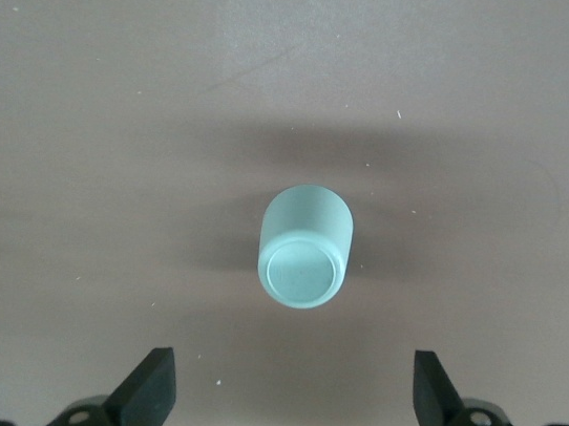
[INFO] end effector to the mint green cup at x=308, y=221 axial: 10.6 cm
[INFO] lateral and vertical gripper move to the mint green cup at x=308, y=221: 0.0 cm right and 4.2 cm up
